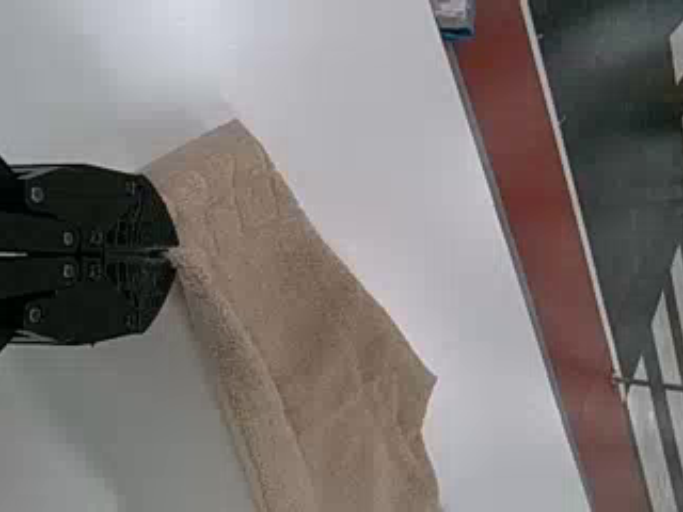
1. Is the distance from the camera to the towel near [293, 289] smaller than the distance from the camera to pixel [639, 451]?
Yes.
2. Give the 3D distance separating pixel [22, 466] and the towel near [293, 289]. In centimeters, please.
Best guess: 18.8cm.
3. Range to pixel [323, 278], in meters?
Close to 0.357m.
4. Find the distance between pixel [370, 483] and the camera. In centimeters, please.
The camera is 37.5cm from pixel [370, 483].
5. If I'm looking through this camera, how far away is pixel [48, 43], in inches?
Approximately 9.4in.
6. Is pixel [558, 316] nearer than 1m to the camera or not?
No.
